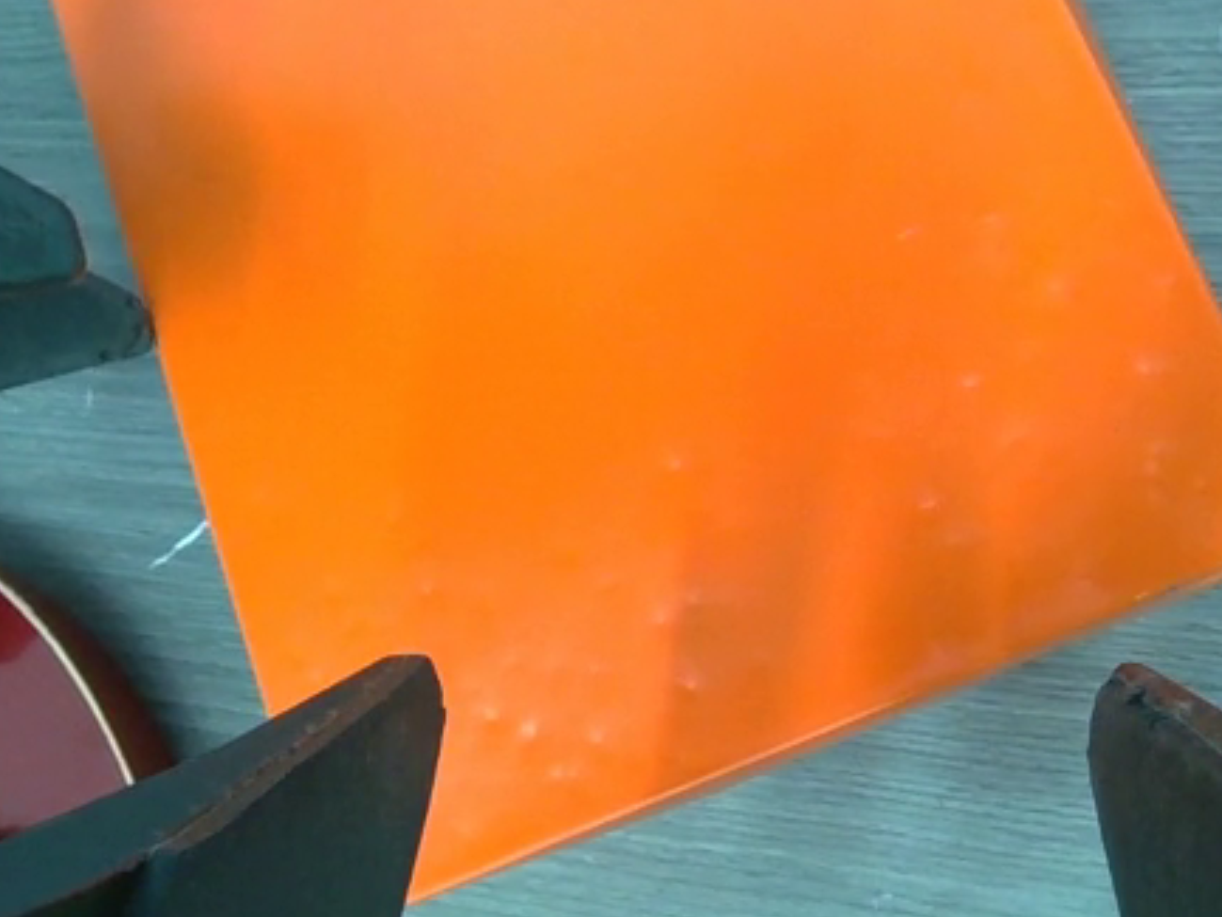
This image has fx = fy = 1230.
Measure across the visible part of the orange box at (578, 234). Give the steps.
Actual span: about 19.8 cm
Opposite edges: (173, 391), (1084, 39)
Span in pixels = sqrt((1084 - 173)^2 + (391 - 39)^2) = 977 px
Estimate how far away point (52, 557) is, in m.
0.354
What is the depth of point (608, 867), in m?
0.297
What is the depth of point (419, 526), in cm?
24.1
